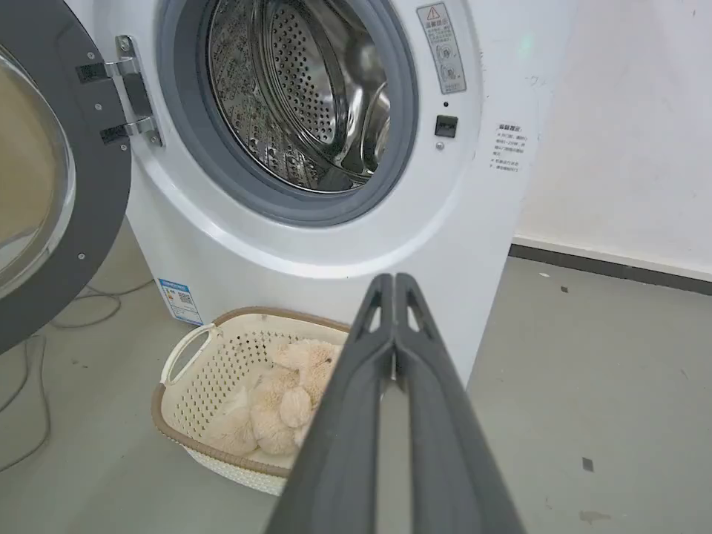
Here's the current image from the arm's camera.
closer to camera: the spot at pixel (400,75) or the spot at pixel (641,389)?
The spot at pixel (400,75).
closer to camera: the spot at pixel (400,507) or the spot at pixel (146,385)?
The spot at pixel (400,507).
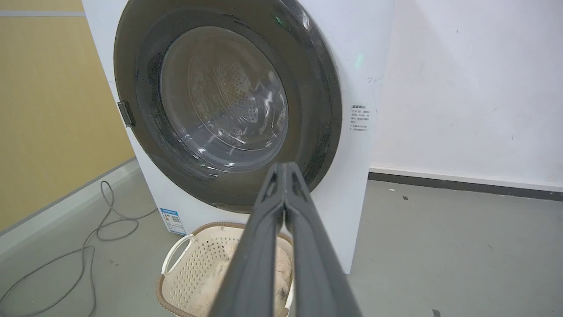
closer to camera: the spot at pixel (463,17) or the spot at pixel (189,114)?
The spot at pixel (189,114).
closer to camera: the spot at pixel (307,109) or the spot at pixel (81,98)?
The spot at pixel (307,109).
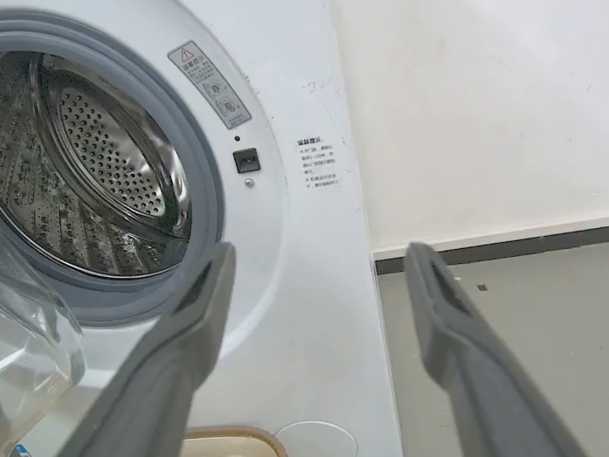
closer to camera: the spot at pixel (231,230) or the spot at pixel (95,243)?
The spot at pixel (231,230).
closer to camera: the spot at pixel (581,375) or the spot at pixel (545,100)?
The spot at pixel (581,375).
